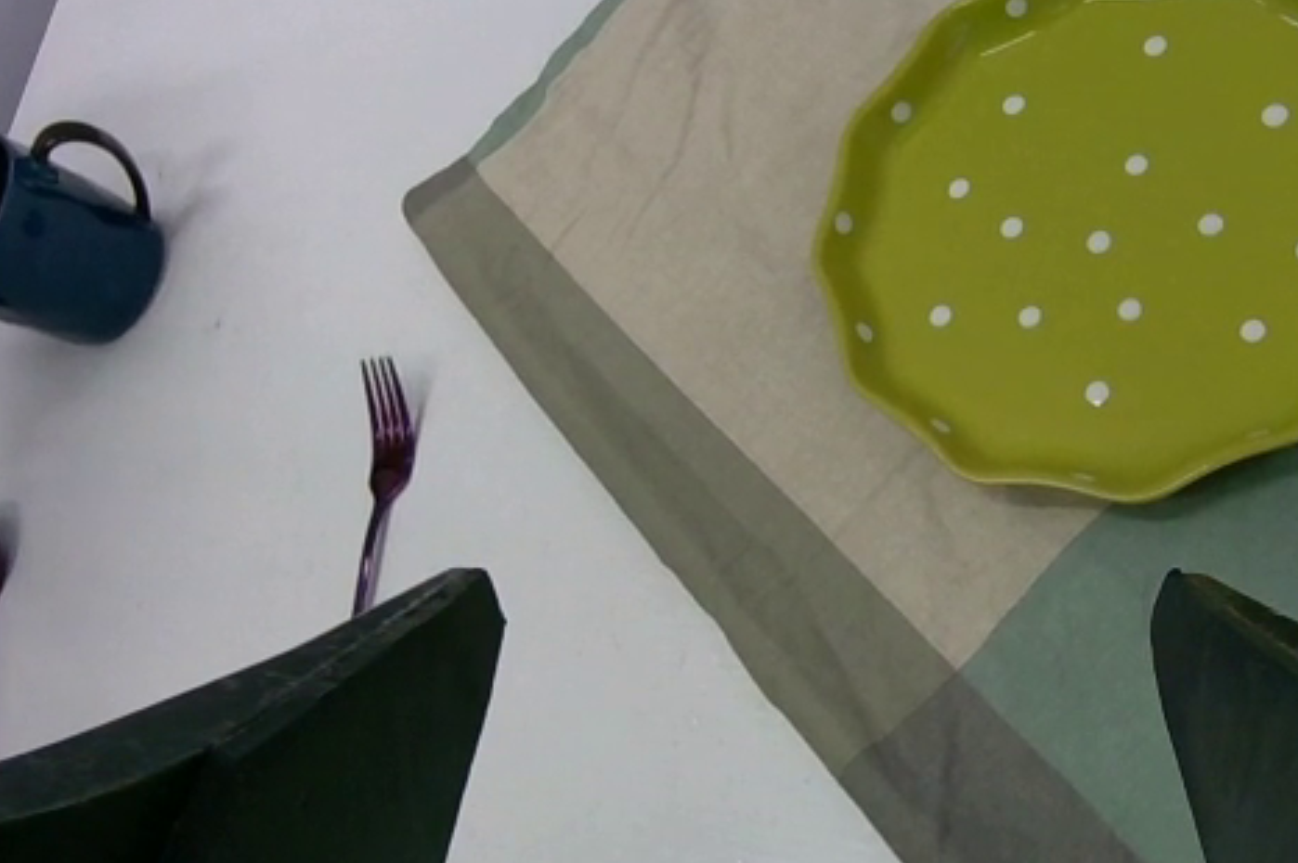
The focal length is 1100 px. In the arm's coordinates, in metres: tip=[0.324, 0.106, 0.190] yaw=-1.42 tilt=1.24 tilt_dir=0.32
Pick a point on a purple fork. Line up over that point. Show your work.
Purple fork: pixel (377, 471)
Where the gripper would land: (1108, 715)
Offset right in the picture ~ -0.299 m
Offset up in the picture ~ 0.113 m
Picture right, in the arm's axes = (cos(yaw), sin(yaw)) = (cos(-1.42), sin(-1.42)) = (0.150, -0.989)
Picture up, in the arm's axes = (-sin(yaw), cos(yaw)) = (0.989, 0.150)
Move = offset right * picture right + offset up * picture up = -0.299 * (0.150, -0.989) + 0.113 * (0.989, 0.150) = (0.067, 0.313) m
New position = tip + move = (0.324, 0.106) + (0.067, 0.313) = (0.391, 0.419) m
Length of the move = sqrt(0.067**2 + 0.313**2) = 0.320 m
Already lined up (within 0.02 m)? 0.320 >= 0.02, so no
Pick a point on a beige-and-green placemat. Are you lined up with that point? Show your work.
Beige-and-green placemat: pixel (745, 137)
Where the gripper would land: (1108, 715)
Offset right in the picture ~ -0.120 m
Offset up in the picture ~ 0.224 m
Picture right, in the arm's axes = (cos(yaw), sin(yaw)) = (cos(-1.42), sin(-1.42)) = (0.150, -0.989)
Picture up, in the arm's axes = (-sin(yaw), cos(yaw)) = (0.989, 0.150)
Move = offset right * picture right + offset up * picture up = -0.120 * (0.150, -0.989) + 0.224 * (0.989, 0.150) = (0.204, 0.152) m
New position = tip + move = (0.324, 0.106) + (0.204, 0.152) = (0.528, 0.258) m
Length of the move = sqrt(0.204**2 + 0.152**2) = 0.254 m
Lined up (within 0.02 m)? 0.254 >= 0.02, so no
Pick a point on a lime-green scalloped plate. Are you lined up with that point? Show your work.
Lime-green scalloped plate: pixel (1148, 207)
Where the gripper would land: (1108, 715)
Offset right in the picture ~ 0.027 m
Offset up in the picture ~ 0.153 m
Picture right, in the arm's axes = (cos(yaw), sin(yaw)) = (cos(-1.42), sin(-1.42)) = (0.150, -0.989)
Picture up, in the arm's axes = (-sin(yaw), cos(yaw)) = (0.989, 0.150)
Move = offset right * picture right + offset up * picture up = 0.027 * (0.150, -0.989) + 0.153 * (0.989, 0.150) = (0.155, -0.004) m
New position = tip + move = (0.324, 0.106) + (0.155, -0.004) = (0.479, 0.102) m
Length of the move = sqrt(0.155**2 + (-0.004)**2) = 0.155 m
Lined up (within 0.02 m)? 0.155 >= 0.02, so no
